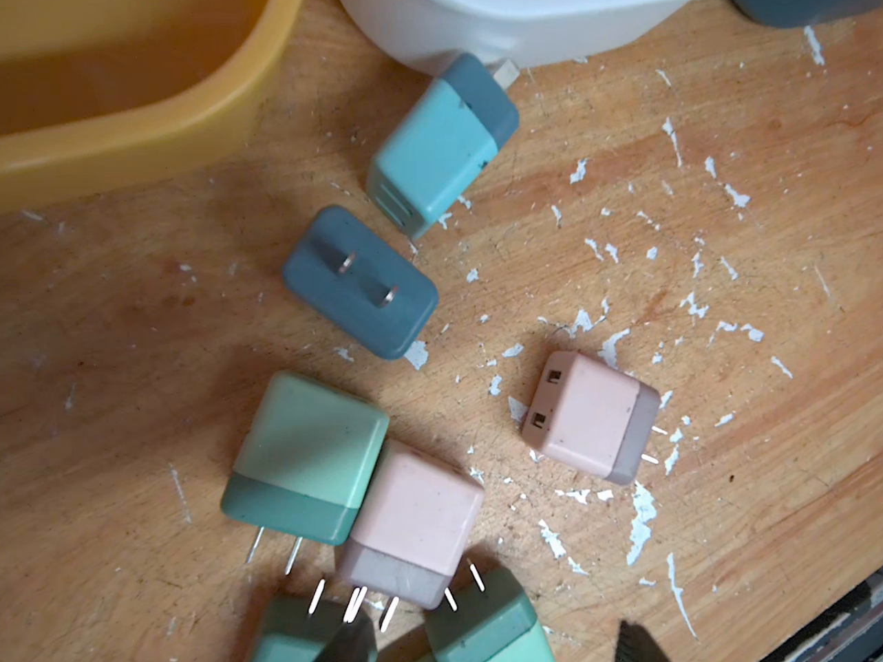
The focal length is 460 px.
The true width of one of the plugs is 5 centimetres.
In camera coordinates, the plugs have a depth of 18 centimetres.
